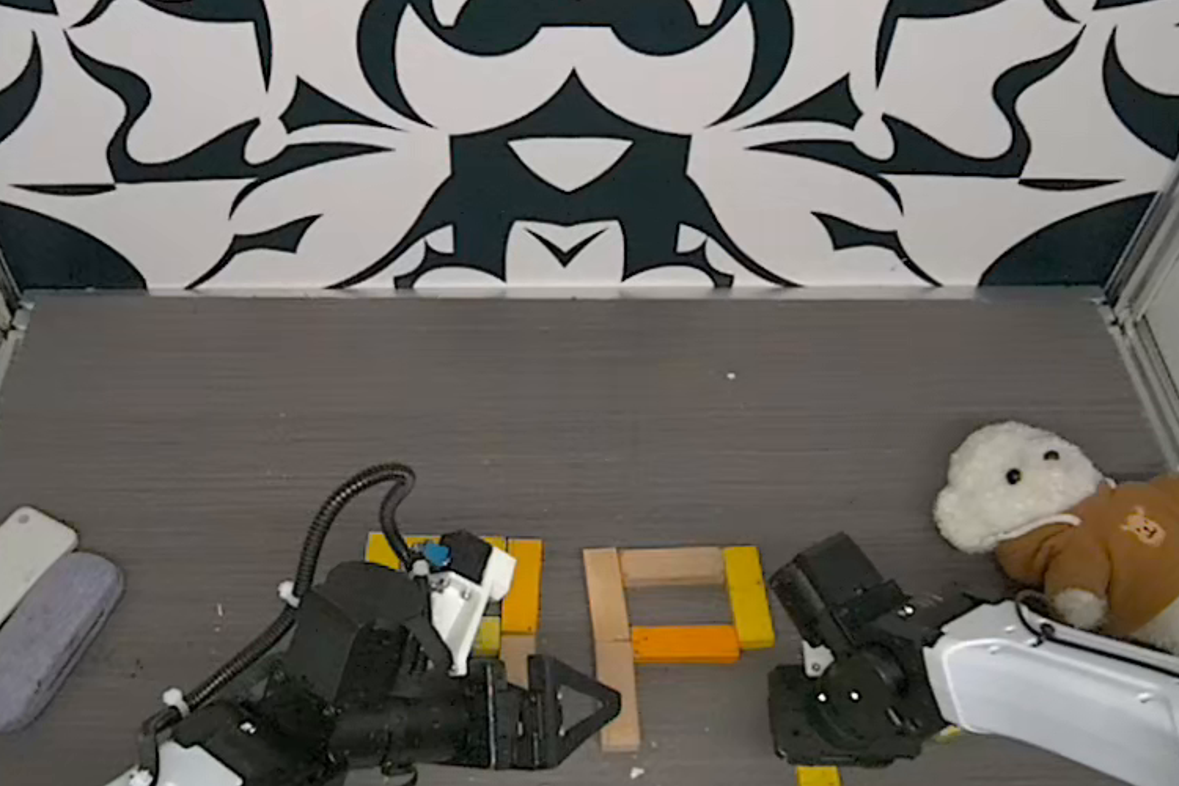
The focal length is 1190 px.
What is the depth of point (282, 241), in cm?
122.5
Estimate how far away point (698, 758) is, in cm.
92.8
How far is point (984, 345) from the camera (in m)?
1.25
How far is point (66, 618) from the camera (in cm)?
95.8
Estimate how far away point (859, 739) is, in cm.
79.4
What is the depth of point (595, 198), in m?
1.19
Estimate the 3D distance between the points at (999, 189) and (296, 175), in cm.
69.7
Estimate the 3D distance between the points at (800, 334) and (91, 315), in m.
0.74
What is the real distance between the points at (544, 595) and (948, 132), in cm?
59.3
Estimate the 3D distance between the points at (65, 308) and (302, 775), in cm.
77.5
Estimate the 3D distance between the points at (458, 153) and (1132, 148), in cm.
65.2
